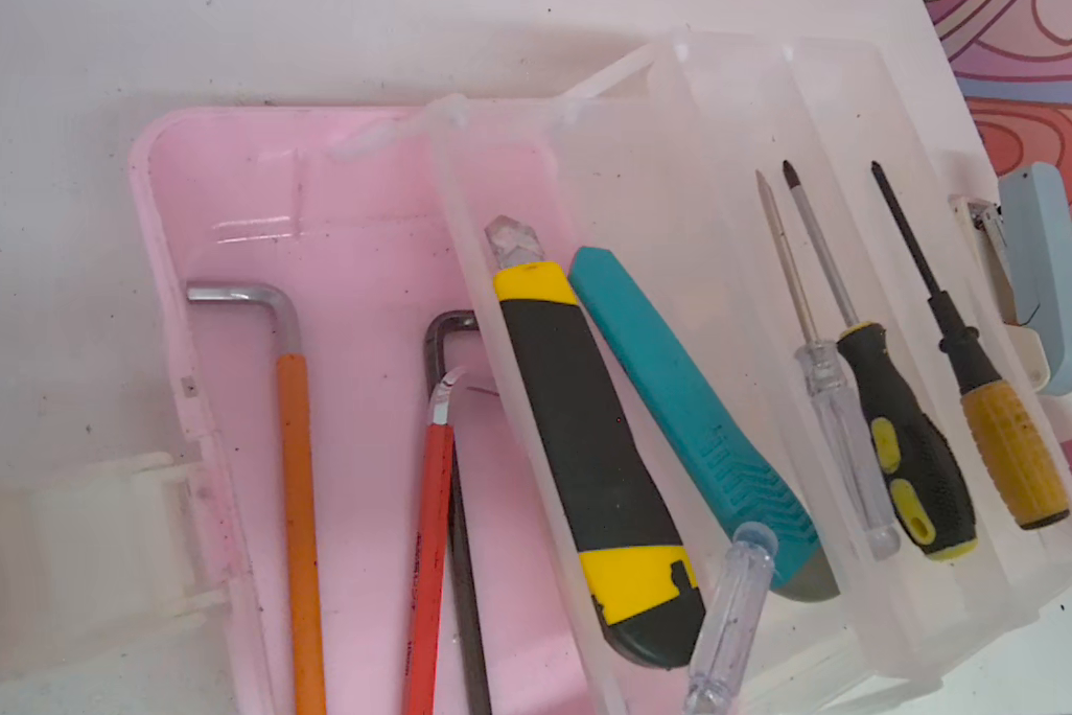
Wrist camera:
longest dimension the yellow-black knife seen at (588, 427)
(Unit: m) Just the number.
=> 0.163
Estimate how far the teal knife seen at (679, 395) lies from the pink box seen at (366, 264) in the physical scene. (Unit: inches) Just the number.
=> 6.3
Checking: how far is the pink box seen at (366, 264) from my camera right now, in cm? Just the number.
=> 32.4
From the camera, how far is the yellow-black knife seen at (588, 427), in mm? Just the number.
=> 243
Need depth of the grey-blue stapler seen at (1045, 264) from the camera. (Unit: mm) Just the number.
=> 477
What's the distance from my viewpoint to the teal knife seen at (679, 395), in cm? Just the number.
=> 26.7
